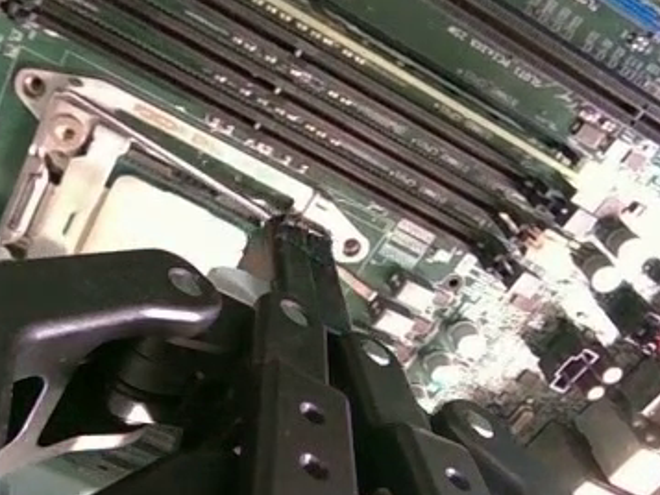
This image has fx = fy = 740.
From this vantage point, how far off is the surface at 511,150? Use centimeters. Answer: 19.8 cm
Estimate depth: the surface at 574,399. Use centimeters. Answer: 24.0 cm
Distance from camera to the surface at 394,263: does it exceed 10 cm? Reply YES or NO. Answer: YES
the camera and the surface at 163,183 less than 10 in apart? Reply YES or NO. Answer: YES
